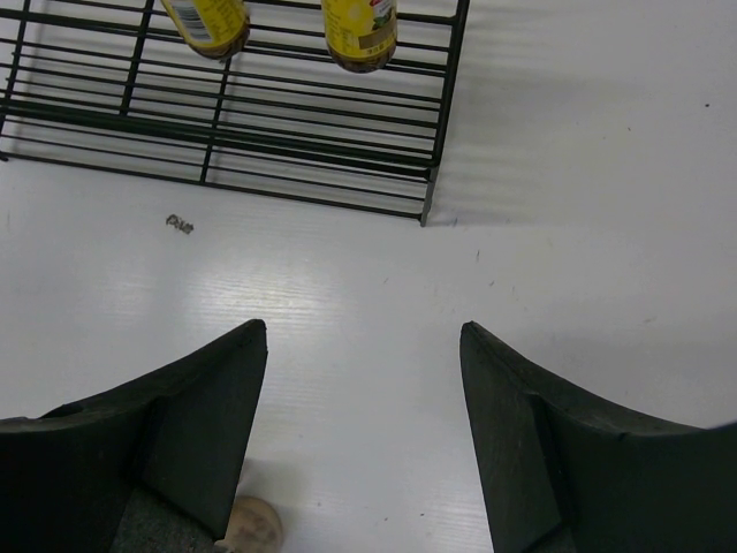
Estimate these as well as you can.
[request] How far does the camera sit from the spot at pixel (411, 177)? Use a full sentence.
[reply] Looking through the camera, the spot at pixel (411, 177) is about 42.3 cm away.
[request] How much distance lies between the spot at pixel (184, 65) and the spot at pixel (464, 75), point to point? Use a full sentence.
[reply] Taking depth into account, the spot at pixel (184, 65) and the spot at pixel (464, 75) are 27.5 cm apart.
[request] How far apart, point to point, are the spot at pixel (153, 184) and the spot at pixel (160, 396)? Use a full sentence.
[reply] Measured point to point, the spot at pixel (153, 184) and the spot at pixel (160, 396) are 41.3 cm apart.
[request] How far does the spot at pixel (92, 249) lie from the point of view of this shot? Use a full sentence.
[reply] The depth at the spot at pixel (92, 249) is 43.5 cm.
